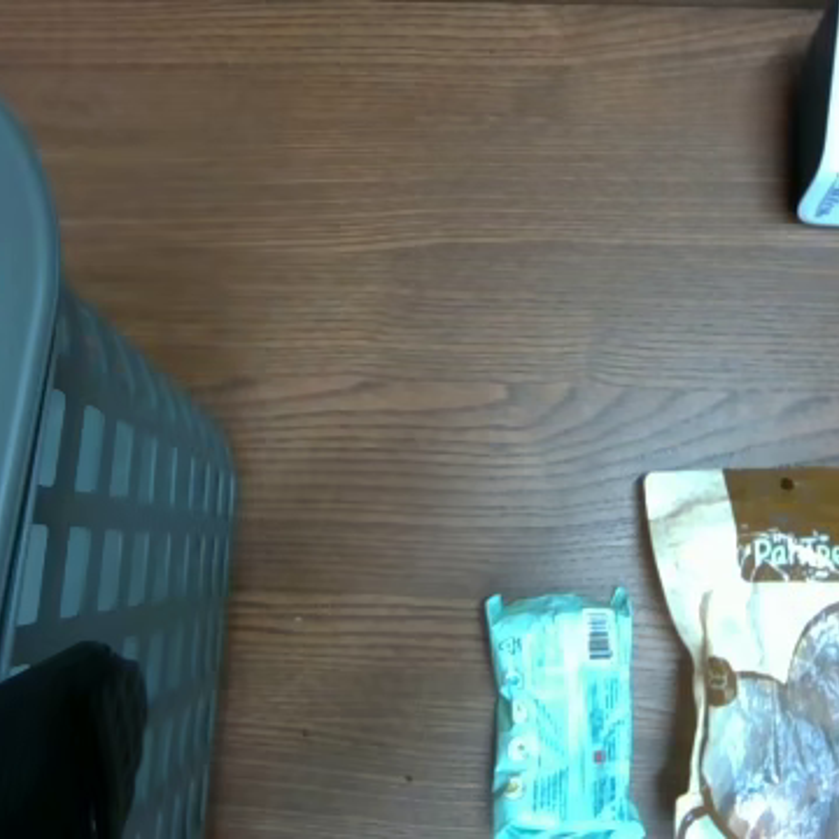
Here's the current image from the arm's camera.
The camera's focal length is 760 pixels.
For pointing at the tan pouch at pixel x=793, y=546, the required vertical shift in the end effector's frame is down.
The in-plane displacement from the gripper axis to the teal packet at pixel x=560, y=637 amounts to 35 millimetres to the right and 202 millimetres down.
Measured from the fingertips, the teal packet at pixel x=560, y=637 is 312 millimetres away.
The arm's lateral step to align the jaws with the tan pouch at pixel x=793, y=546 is 155 millimetres to the right.
